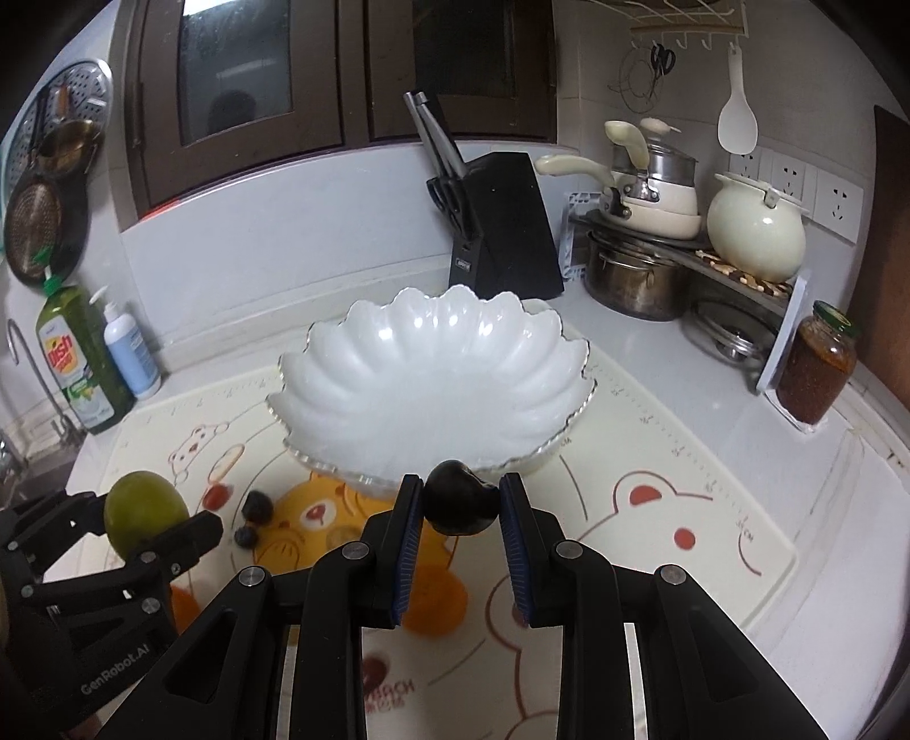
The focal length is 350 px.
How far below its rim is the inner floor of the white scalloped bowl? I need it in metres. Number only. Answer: 0.06
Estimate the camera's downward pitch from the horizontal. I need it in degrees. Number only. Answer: 36
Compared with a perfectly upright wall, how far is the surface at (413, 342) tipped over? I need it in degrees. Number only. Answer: 48
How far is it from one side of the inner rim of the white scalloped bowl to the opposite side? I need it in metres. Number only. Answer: 0.27
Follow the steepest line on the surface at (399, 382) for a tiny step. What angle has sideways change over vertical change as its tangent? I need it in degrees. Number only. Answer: 84
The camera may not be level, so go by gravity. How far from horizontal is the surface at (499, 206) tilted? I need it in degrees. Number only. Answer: 89
